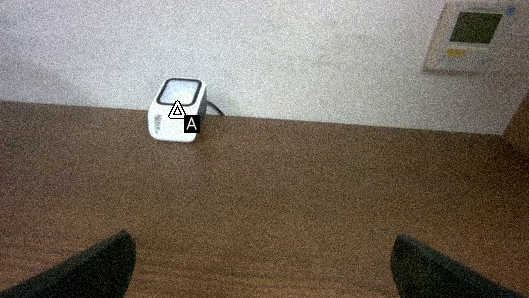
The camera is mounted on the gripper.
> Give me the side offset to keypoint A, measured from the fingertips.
Left: 15.6 cm.
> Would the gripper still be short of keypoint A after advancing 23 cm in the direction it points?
Yes.
